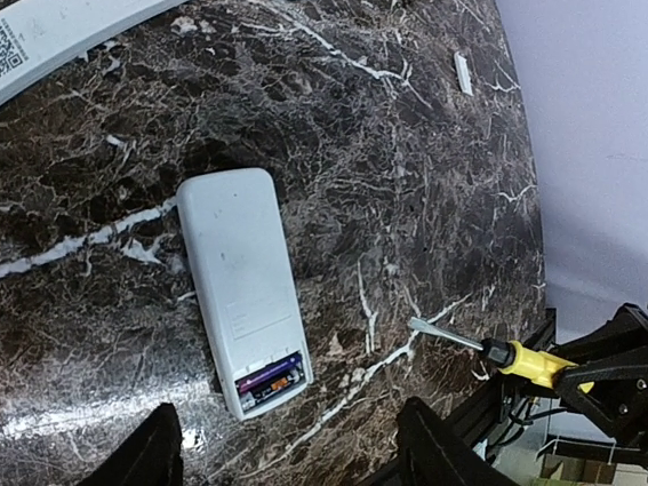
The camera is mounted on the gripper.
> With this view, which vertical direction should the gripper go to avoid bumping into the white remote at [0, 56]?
Down
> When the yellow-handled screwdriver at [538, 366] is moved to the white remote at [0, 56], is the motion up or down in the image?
Up
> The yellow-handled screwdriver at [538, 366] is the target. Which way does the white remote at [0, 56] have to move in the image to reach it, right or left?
Right
